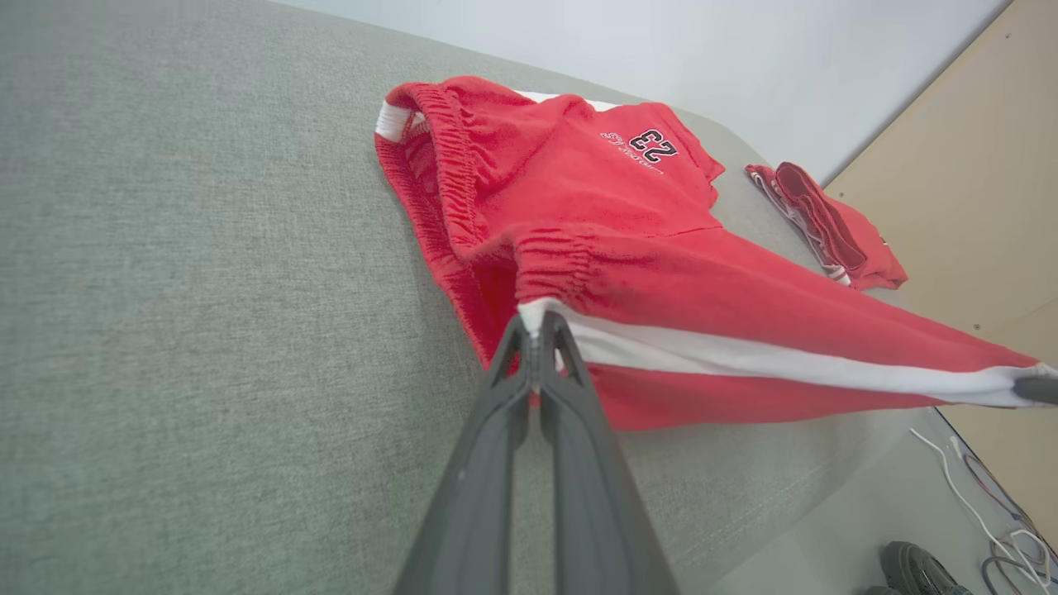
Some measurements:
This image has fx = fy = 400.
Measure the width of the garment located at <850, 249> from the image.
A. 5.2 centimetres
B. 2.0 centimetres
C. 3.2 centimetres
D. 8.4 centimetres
A.
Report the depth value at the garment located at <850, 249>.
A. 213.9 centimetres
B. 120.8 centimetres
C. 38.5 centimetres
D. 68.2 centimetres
C.
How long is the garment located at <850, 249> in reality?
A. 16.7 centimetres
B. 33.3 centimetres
A.
